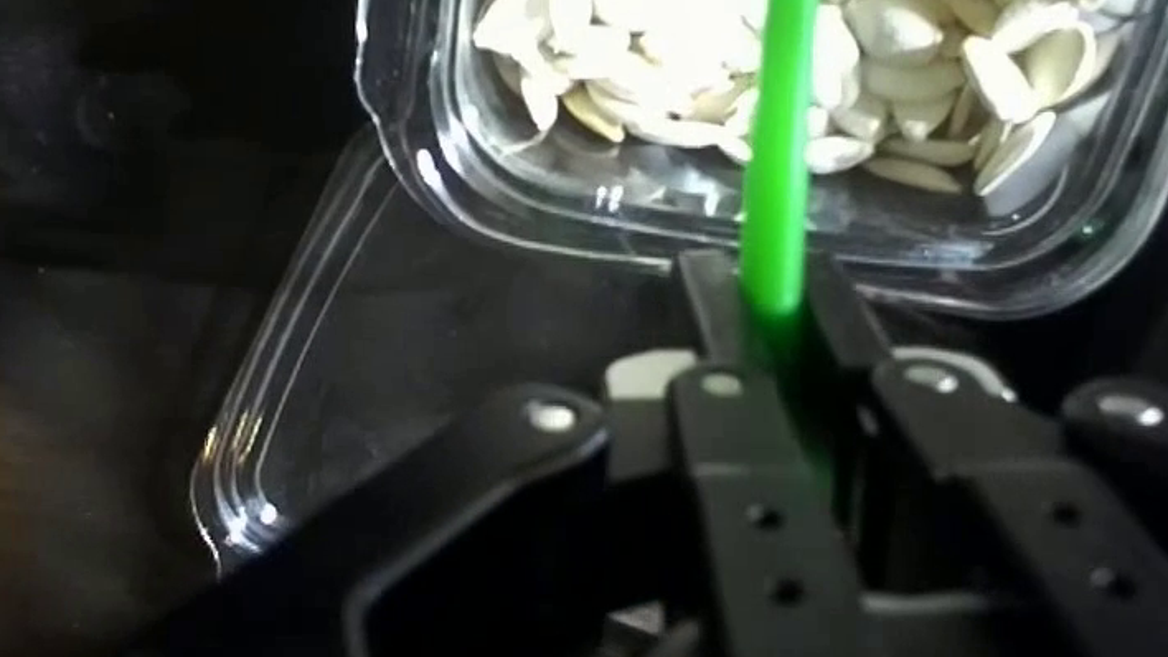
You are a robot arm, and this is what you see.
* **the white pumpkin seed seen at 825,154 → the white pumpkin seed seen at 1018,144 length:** 3.5 cm
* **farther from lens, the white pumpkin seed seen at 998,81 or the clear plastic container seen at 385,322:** the clear plastic container
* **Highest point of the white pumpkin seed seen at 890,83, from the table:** 4.6 cm
